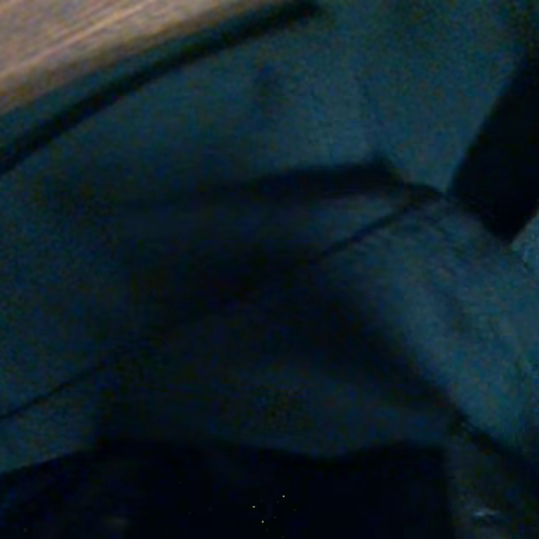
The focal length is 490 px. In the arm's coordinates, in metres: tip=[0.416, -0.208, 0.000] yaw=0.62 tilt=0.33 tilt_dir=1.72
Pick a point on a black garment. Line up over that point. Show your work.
Black garment: at (226, 289)
Spot straight below the gripper: (301, 441)
Offset right in the picture ≈ -0.014 m
Offset up in the picture ≈ 0.031 m
Picture right, in the arm's axes = (cos(yaw), sin(yaw)) = (cos(0.62), sin(0.62)) = (0.814, 0.581)
Picture up, in the arm's axes = (-sin(yaw), cos(yaw)) = (-0.581, 0.814)
Move = offset right * picture right + offset up * picture up = -0.014 * (0.814, 0.581) + 0.031 * (-0.581, 0.814) = (-0.029, 0.017) m
Target = tip + move = (0.416, -0.208) + (-0.029, 0.017) = (0.387, -0.191) m
Length of the move = sqrt((-0.029)^2 + 0.017^2) = 0.034 m
Lined up before moving (within 0.02 m)? 0.034 >= 0.02, so no
